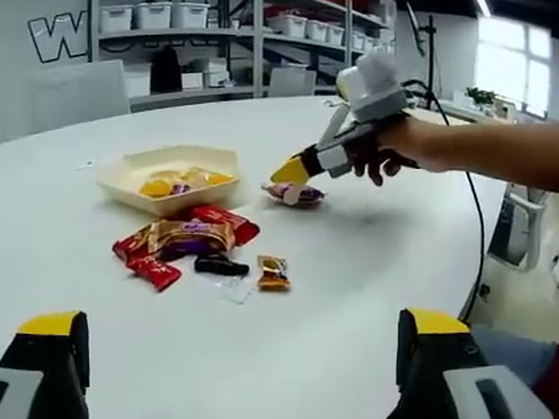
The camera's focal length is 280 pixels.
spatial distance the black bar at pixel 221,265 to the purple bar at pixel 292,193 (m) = 0.14
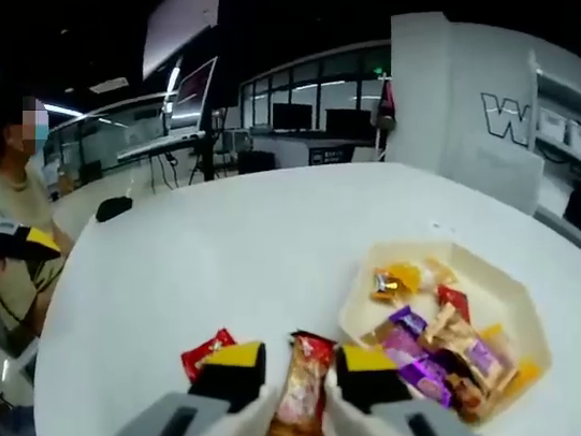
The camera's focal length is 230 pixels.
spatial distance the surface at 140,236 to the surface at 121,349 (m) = 0.21
